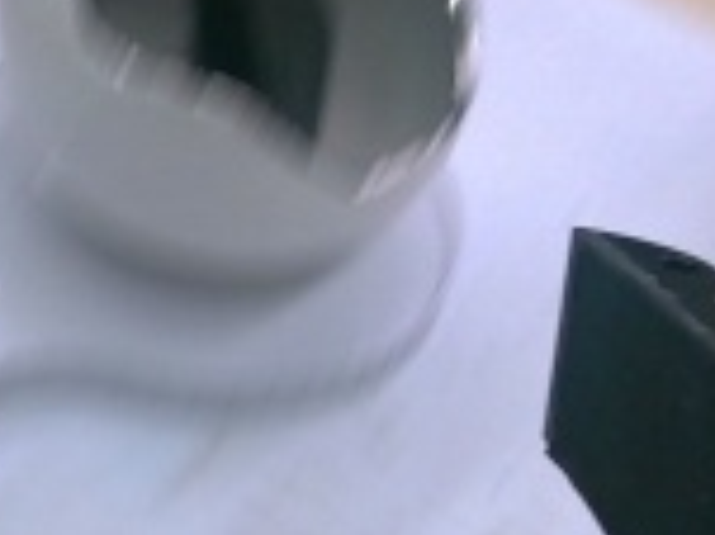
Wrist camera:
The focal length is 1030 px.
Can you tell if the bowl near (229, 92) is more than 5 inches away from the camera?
yes
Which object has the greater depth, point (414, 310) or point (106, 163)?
point (414, 310)
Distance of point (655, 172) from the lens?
roughly 16.6 inches
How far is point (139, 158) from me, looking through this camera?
roughly 9.7 inches
